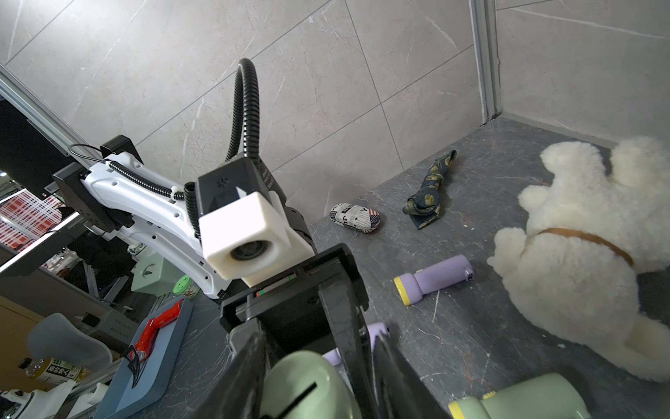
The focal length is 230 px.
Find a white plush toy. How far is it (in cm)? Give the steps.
Position in the image: (568, 269)
Opposite edges: (578, 141), (578, 343)
Span in the image = 343 − 141 = 202 px
Actual span ≈ 23.1 cm
Depth = focal length × actual span ÷ span in the image = 230 × 23.1 ÷ 202 = 26.3 cm
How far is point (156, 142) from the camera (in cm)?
62.8
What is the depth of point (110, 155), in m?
0.317
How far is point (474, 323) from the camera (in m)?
0.341
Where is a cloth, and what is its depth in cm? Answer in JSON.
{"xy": [422, 207], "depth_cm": 50.9}
